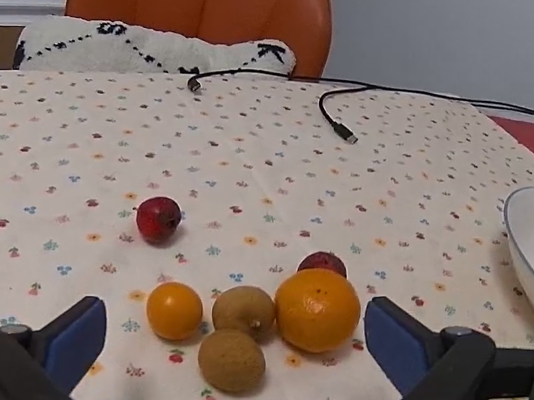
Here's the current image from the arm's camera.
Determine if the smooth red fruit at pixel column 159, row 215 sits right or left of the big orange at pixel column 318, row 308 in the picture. left
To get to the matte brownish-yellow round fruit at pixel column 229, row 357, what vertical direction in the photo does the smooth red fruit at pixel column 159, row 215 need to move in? down
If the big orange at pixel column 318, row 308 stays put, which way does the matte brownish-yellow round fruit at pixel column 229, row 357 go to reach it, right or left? right
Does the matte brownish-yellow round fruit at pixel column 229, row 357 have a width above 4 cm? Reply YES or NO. NO
